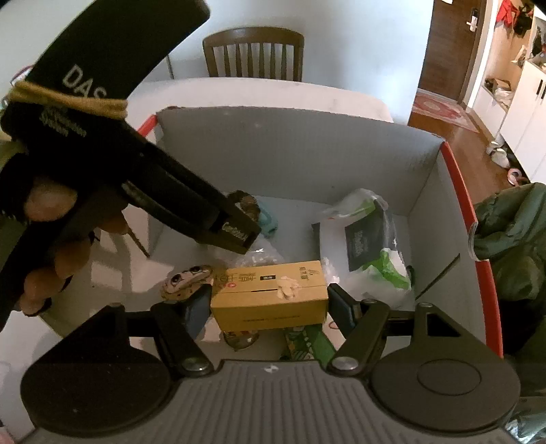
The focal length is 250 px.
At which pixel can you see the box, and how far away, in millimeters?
[290, 154], 229 millimeters

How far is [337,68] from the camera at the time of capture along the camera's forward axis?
3.212ft

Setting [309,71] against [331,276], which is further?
[309,71]

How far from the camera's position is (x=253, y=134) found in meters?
0.219

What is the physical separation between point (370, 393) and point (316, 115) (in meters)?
0.198

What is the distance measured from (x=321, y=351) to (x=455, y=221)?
0.423 feet

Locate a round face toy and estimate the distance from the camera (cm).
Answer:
[186,278], 19.6 cm

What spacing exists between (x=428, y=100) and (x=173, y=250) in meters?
2.797

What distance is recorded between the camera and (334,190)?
250 millimetres

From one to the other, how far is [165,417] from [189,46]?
1.424m

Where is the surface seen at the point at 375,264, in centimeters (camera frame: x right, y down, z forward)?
(7.3, 2.6, 16.6)

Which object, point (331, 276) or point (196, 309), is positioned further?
point (331, 276)

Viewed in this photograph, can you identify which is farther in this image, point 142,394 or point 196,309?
point 196,309

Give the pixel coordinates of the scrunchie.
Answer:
[244, 202]

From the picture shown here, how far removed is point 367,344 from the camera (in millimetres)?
63

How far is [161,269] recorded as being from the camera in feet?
0.754

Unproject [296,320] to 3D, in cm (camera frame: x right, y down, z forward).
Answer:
(1.3, 4.8, 12.5)

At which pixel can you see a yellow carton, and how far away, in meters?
[270, 294], 0.122 meters

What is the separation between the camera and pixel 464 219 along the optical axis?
0.135 metres

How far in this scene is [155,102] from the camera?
0.466 metres

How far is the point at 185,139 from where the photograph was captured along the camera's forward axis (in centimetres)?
23.3
